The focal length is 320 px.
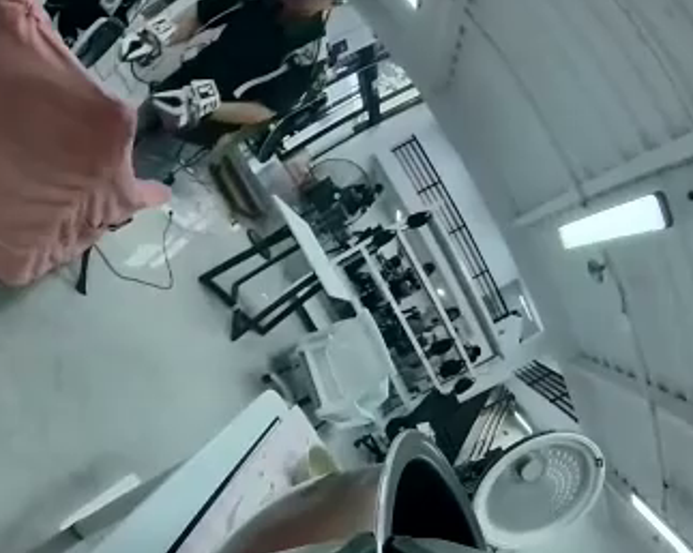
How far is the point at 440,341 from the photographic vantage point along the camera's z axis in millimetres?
3357

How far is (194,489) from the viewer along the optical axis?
27.7cm

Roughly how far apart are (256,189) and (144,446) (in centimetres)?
333.8

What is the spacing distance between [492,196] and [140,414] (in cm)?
406.8

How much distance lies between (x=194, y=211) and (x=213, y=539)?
2774 mm

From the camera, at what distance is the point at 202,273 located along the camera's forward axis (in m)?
2.242

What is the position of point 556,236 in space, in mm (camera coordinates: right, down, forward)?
(2209, -539, 3203)

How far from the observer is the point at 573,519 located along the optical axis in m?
0.422

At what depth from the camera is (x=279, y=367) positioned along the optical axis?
2437mm

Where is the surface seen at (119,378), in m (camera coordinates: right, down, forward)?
(-0.919, 0.348, 1.132)

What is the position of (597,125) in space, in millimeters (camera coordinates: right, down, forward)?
(1662, -1168, 1943)

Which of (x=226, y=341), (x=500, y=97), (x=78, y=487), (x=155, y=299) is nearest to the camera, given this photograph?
(x=78, y=487)

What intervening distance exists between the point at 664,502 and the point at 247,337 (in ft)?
15.462

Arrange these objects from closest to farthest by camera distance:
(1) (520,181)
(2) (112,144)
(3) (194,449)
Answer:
(2) (112,144) → (3) (194,449) → (1) (520,181)

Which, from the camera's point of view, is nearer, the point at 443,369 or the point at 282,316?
the point at 282,316

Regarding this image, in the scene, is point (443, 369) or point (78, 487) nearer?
point (78, 487)

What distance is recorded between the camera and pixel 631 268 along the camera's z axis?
2178 mm

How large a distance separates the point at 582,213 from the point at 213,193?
333.8 centimetres

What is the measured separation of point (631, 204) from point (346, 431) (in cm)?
284.7

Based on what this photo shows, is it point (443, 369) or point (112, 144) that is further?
point (443, 369)

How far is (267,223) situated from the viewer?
3.919 m

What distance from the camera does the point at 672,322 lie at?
183.9 cm

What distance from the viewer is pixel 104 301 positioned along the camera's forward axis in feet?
4.277
